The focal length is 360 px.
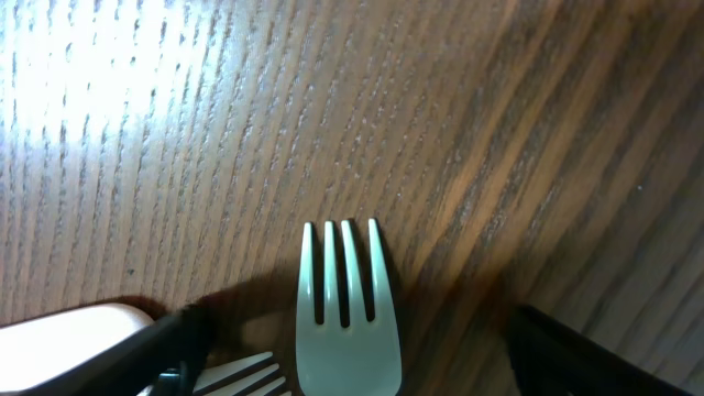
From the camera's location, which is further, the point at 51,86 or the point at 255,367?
the point at 255,367

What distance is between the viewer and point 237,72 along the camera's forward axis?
0.077 m

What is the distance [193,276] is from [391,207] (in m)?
0.055

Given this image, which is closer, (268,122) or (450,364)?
(268,122)

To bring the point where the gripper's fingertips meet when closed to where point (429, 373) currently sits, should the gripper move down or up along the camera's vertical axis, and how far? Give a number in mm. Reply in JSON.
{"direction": "down", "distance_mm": 17}

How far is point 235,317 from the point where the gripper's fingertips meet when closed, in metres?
0.032

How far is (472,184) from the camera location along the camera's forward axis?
86 mm

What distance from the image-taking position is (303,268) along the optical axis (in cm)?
9.1

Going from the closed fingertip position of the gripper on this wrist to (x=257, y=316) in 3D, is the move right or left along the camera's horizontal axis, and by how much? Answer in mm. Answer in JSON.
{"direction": "left", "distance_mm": 26}

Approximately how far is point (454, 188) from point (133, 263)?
8.5 cm

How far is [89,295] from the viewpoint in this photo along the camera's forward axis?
9.6 centimetres

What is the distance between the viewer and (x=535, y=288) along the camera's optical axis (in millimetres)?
95

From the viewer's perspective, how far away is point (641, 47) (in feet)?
0.249

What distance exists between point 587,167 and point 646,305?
0.046 m

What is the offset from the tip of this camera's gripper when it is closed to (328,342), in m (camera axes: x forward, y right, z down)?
(-0.002, -0.006, 0.004)

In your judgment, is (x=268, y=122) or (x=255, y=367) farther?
(x=255, y=367)

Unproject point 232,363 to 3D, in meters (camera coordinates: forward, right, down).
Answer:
(0.102, -0.035, 0.048)

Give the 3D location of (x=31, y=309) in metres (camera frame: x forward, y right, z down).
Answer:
(0.098, -0.089, 0.031)

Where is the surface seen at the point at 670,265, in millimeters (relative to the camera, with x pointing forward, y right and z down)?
(93, 83, 18)

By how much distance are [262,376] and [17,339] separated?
69mm

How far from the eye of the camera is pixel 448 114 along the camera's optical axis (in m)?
0.081

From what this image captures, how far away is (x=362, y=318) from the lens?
0.301 feet

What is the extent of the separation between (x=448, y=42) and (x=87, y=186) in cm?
9.0

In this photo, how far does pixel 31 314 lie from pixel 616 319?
163 mm

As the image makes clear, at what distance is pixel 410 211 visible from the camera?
8.8cm
